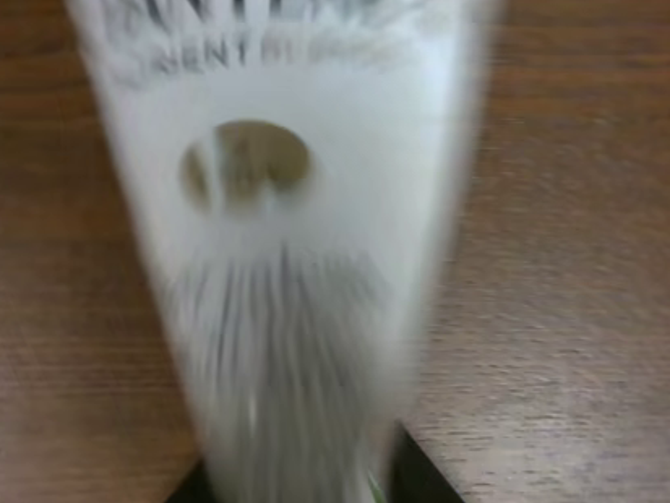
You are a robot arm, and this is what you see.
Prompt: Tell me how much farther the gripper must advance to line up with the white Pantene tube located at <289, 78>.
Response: 0.063 m

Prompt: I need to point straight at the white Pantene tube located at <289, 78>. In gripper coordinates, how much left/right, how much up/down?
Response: left by 0.006 m and up by 0.057 m

